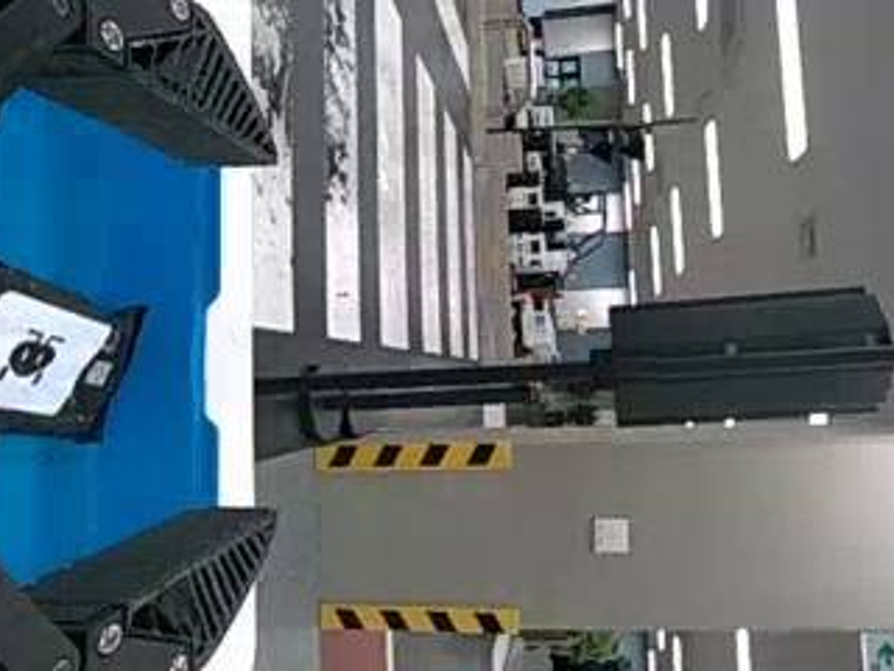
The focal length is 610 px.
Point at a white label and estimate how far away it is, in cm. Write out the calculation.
Location: (46, 342)
Edge pixels: (19, 409), (55, 309)
Apparent size = sqrt((55 - 19)^2 + (409 - 309)^2) = 106 px
Real size ≈ 5.5 cm
Depth = focal length * real size / apparent size = 610 * 5.5 / 106 = 31.7 cm
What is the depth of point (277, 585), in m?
2.102
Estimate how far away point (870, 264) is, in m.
3.346
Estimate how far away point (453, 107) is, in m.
5.724
